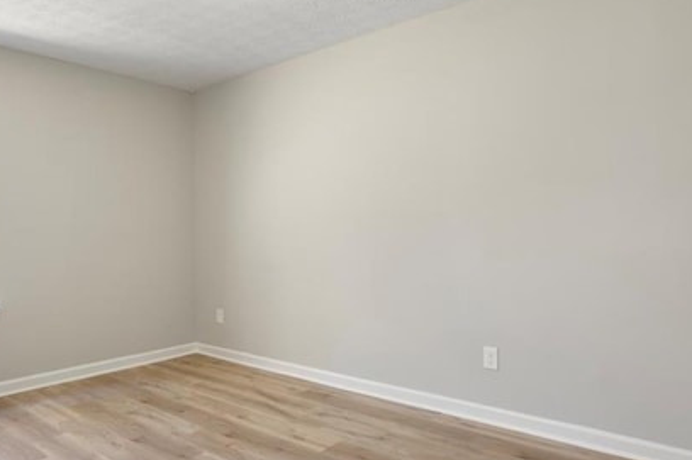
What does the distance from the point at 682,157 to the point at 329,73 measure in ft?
7.39

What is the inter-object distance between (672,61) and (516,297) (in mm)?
1348

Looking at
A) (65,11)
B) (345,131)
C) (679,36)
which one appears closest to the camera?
(679,36)

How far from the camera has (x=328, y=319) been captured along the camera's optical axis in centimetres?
369

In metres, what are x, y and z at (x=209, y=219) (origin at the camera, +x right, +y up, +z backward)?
(-1.29, 0.09, -4.53)

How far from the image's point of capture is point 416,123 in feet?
10.7

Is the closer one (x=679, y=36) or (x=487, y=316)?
(x=679, y=36)

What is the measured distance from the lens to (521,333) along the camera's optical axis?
285cm

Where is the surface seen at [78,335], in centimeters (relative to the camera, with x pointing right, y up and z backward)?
(-214, -84, -374)

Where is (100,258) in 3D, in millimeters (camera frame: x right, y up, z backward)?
(-2034, -241, -3921)

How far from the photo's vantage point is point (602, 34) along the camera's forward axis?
8.74 feet

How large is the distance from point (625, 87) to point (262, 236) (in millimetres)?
2695

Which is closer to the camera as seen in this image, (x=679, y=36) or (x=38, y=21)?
(x=679, y=36)

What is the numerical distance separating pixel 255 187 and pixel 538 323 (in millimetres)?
2460

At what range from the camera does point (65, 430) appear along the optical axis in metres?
2.67

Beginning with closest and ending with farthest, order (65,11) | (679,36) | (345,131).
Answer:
(679,36) → (65,11) → (345,131)

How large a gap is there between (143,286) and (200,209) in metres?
0.89

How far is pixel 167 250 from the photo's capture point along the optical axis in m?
4.42

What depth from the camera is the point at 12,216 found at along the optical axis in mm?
3390

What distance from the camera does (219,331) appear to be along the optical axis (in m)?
4.43

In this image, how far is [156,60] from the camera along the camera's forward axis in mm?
3805

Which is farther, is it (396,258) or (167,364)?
(167,364)

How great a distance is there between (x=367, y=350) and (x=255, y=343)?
1.16 meters
